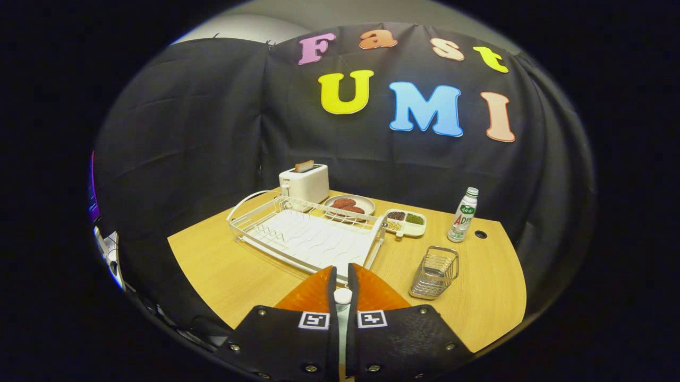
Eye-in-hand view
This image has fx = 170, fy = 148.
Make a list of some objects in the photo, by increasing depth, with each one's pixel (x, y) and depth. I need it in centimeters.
1. metal wire basket: [434, 274], 32.9 cm
2. white bottle: [465, 211], 42.3 cm
3. white dish rack: [311, 237], 49.1 cm
4. white divided tray: [401, 227], 54.2 cm
5. colorful letter sign: [442, 102], 58.7 cm
6. white toaster: [312, 184], 65.5 cm
7. white plate: [363, 202], 74.0 cm
8. colorful letter sign: [331, 102], 78.4 cm

